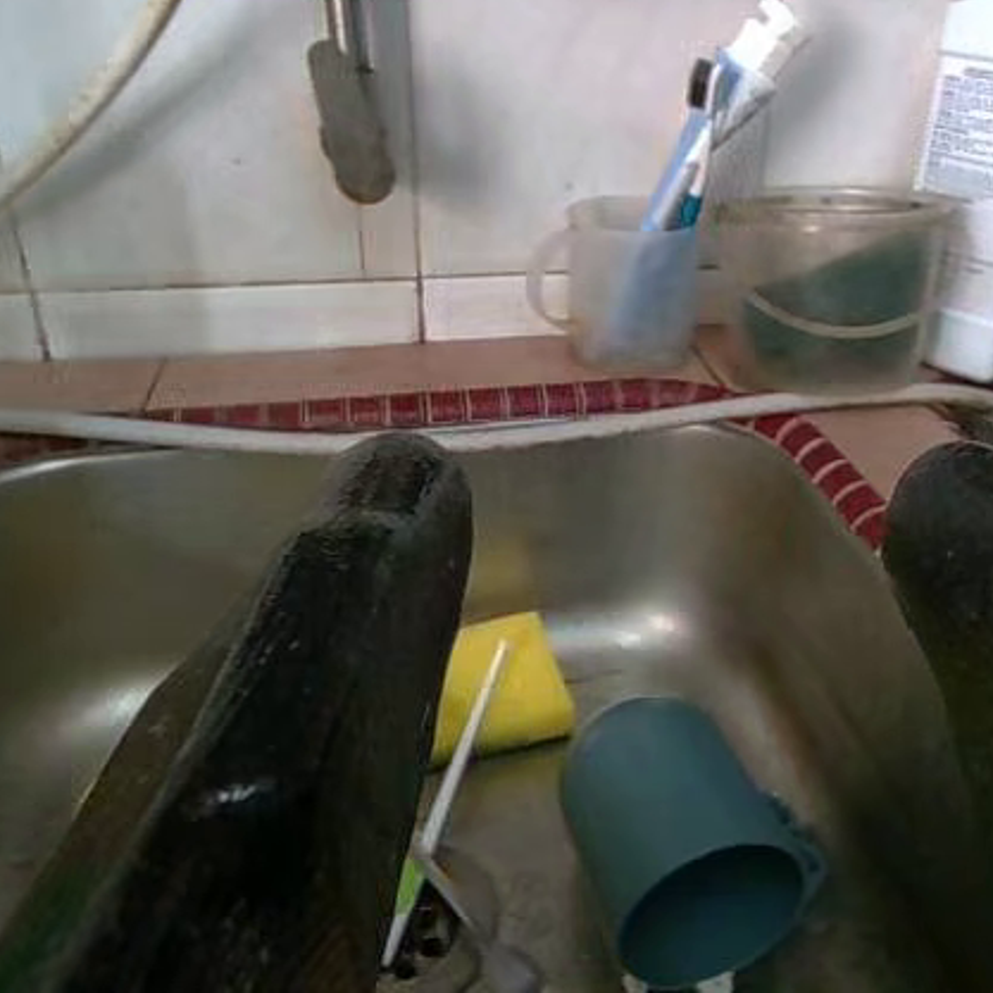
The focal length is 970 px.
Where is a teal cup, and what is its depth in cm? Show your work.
Position in the image: (682, 837)
Edges: (600, 904), (748, 776)
Size in the image = sqrt((748 - 600)**2 + (904 - 776)**2) = 196 px
Real size ~ 7.6 cm
Depth = focal length * real size / size in the image = 970 * 7.6 / 196 = 37.6 cm
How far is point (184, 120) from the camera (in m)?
0.456
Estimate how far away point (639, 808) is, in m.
0.375
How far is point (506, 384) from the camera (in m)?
0.498
